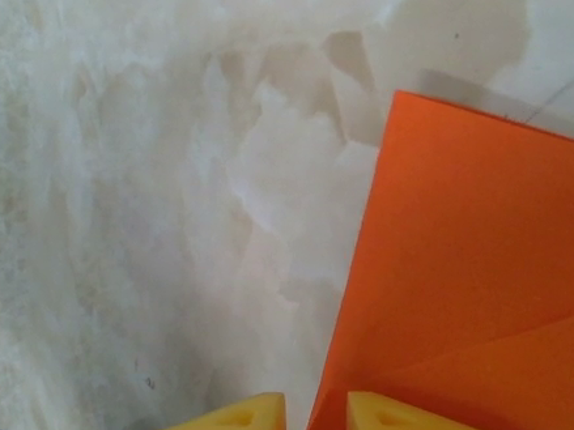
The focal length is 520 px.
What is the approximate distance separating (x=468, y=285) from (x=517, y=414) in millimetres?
19

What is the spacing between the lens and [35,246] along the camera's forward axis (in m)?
0.244

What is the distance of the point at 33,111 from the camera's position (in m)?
0.236

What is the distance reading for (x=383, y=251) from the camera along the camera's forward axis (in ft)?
0.278

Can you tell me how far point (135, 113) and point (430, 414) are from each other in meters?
0.126

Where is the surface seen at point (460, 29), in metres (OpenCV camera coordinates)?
(0.027, -0.029, 0.079)

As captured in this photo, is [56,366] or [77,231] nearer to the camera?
[77,231]

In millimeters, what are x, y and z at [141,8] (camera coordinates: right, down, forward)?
(-43, -61, 156)

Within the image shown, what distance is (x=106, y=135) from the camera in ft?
0.588

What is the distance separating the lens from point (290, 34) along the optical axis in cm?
10.8

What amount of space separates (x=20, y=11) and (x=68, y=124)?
0.080 metres

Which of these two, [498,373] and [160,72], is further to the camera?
[160,72]

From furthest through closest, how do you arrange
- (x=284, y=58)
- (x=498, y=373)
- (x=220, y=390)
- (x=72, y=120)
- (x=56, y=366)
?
(x=56, y=366) > (x=72, y=120) > (x=220, y=390) > (x=284, y=58) > (x=498, y=373)

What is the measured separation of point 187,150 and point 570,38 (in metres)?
0.098

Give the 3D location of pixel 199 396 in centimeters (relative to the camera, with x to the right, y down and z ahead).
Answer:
(-2.4, 5.0, 14.2)

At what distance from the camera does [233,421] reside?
79 mm

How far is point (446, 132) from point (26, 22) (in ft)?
0.743

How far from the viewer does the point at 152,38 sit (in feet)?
0.498

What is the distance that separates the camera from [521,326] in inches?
2.66

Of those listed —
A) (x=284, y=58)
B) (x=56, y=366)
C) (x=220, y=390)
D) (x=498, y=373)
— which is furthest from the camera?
(x=56, y=366)

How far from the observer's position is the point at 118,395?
18.3 cm

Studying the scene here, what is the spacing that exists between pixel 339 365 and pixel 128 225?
0.101m

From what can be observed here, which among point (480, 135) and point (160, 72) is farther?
point (160, 72)
